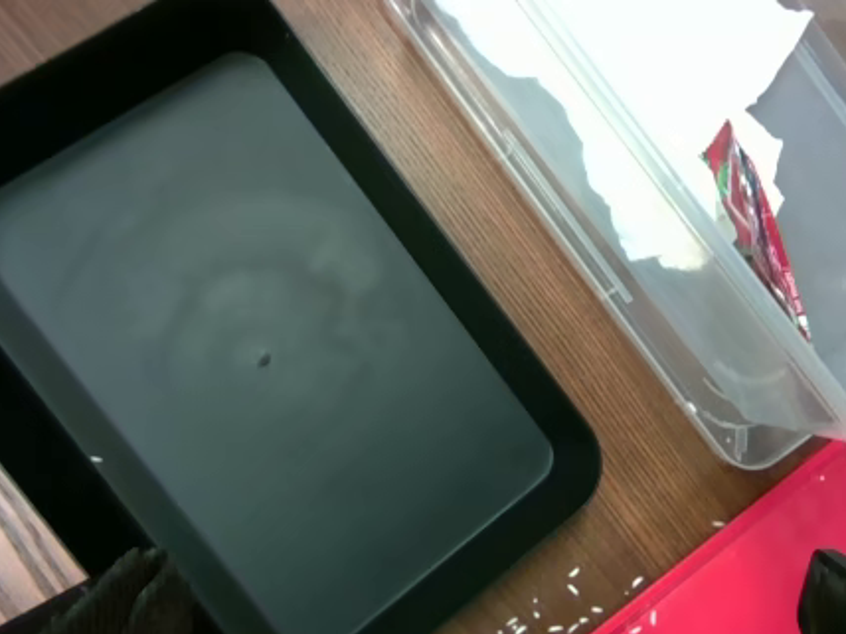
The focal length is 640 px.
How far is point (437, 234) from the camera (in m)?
0.30
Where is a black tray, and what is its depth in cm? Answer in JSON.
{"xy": [135, 259], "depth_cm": 28.4}
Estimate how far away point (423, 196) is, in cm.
31.1
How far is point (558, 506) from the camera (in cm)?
30.5
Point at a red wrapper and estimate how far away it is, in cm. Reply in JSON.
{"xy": [742, 196], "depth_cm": 28.2}
